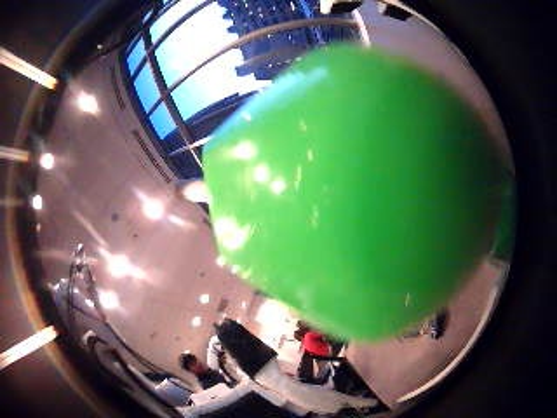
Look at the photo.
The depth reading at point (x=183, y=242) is 3.0m.
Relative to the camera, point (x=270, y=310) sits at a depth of 4.9m.
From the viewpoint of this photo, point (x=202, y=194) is 2.4m away.
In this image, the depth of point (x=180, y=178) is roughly 3.0m.
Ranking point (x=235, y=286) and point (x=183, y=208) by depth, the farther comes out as point (x=235, y=286).
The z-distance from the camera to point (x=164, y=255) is 2.5m.
